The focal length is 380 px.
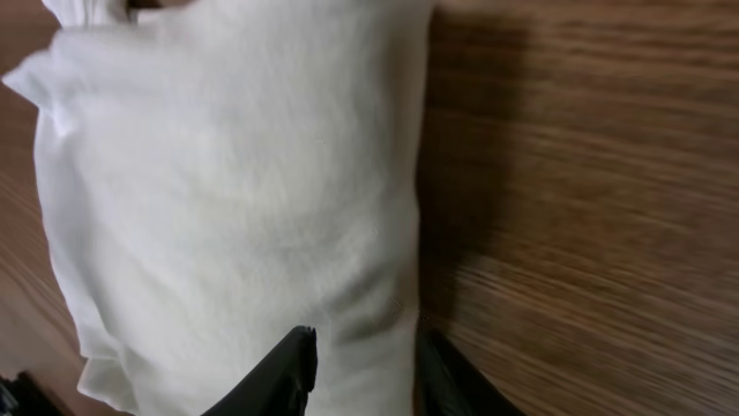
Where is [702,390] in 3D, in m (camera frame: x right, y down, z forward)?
(0.081, 0.044, 0.089)

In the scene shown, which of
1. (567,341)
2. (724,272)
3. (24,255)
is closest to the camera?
(724,272)

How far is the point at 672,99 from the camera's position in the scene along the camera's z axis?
0.082m

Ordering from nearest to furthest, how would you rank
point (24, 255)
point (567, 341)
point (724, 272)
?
point (724, 272)
point (567, 341)
point (24, 255)

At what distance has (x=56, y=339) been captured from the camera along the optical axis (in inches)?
12.85

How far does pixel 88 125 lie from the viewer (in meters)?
0.141

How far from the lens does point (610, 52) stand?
86 mm

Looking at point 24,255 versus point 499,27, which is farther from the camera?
point 24,255

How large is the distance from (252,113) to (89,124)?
9.7cm

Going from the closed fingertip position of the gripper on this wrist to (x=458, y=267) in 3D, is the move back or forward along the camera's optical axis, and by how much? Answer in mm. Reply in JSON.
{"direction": "forward", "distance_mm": 20}

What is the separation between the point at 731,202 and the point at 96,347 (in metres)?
0.288

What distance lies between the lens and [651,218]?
8.8 cm

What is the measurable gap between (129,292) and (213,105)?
8.8 cm

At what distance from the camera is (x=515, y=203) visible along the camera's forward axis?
10.3 centimetres

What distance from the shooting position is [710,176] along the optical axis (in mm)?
81

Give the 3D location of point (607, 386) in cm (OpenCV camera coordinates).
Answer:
(6.5, 4.8, 10.0)

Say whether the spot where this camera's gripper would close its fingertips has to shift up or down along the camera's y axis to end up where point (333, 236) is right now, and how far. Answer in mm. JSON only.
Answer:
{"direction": "up", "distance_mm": 28}

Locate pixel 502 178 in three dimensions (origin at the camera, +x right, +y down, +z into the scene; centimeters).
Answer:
(3.8, -0.8, 10.3)

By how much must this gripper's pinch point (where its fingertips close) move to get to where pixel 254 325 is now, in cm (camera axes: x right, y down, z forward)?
(-3.1, -0.1, 1.1)

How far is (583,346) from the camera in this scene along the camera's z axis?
101mm

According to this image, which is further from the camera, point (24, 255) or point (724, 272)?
point (24, 255)

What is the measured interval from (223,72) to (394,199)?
0.048 metres

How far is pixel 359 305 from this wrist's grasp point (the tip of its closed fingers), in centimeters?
1.0

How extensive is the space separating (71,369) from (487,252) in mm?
383

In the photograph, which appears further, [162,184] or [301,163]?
[162,184]

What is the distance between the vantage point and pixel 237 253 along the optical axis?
0.325 feet

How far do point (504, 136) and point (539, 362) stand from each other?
6.6 centimetres
